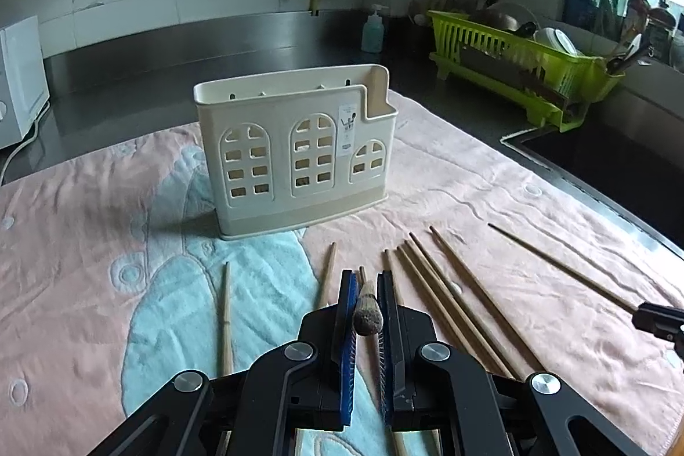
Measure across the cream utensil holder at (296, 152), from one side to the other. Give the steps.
True size ~ 15.6 cm
Edge pixels: (288, 71), (316, 222)
Size in pixels = sqrt((316 - 288)**2 + (222 - 71)**2) = 154 px
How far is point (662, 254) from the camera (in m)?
0.38
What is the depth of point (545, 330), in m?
0.28
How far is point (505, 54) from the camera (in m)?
0.73
